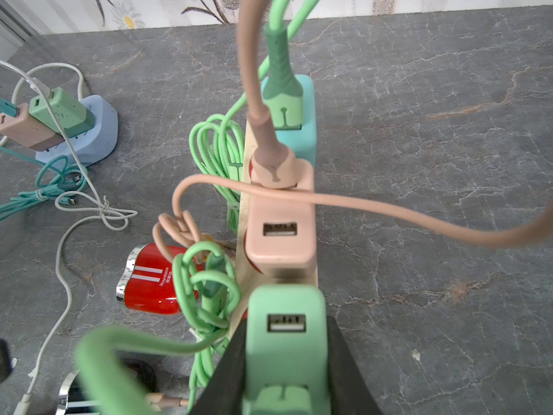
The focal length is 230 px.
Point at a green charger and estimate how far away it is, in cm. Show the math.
Location: (286, 324)
Edge pixels: (246, 349), (327, 349)
Span in the image = 327 - 246 = 81 px
Actual span ≈ 2.5 cm
Depth = focal length × actual span / span in the image = 230 × 2.5 / 81 = 7.1 cm
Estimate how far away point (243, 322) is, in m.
0.089
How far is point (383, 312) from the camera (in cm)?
18.9
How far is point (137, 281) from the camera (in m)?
0.196
